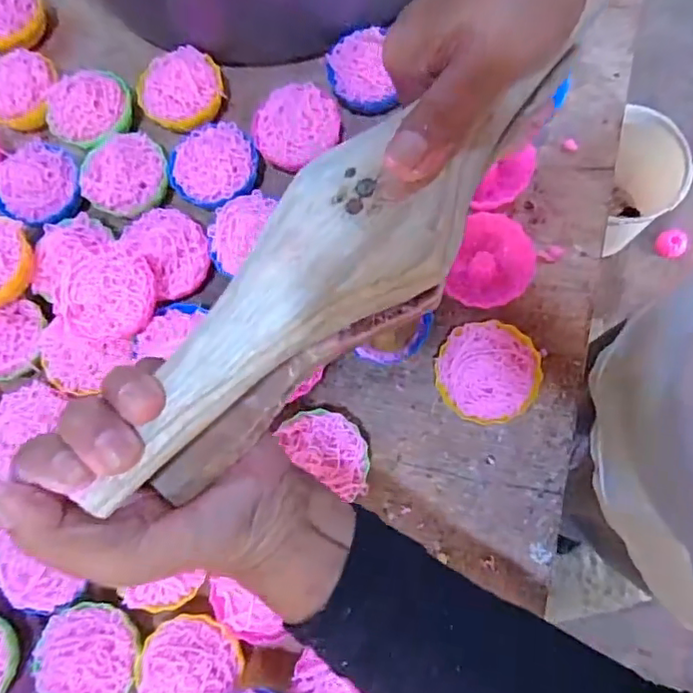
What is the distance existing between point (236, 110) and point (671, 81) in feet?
3.83

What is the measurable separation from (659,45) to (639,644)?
1234 millimetres

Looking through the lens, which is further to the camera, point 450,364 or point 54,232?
point 54,232

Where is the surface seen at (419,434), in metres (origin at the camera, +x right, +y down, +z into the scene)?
(0.047, 0.056, 0.372)

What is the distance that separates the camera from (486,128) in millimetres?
230

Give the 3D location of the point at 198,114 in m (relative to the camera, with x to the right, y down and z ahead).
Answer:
(-0.104, -0.164, 0.422)

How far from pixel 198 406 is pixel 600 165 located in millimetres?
327

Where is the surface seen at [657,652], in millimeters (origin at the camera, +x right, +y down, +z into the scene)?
(566, 555, 1044)

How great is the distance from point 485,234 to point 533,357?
3.58 inches

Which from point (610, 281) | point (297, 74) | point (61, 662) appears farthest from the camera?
point (610, 281)

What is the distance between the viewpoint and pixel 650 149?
3.755 ft

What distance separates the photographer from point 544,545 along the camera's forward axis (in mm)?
345

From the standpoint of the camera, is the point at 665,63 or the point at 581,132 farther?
the point at 665,63

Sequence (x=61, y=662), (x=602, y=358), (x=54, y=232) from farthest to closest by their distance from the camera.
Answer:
(x=602, y=358) > (x=54, y=232) > (x=61, y=662)

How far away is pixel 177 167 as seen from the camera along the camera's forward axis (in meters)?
0.41

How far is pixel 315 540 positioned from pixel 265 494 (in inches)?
1.20

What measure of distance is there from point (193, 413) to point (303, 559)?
8.7cm

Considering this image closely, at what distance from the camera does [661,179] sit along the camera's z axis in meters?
1.17

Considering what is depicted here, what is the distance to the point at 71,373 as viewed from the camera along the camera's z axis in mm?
382

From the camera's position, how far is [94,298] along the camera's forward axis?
1.173 ft

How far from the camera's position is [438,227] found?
0.22m

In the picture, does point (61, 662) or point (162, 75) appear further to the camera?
point (162, 75)

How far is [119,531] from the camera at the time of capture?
0.735ft
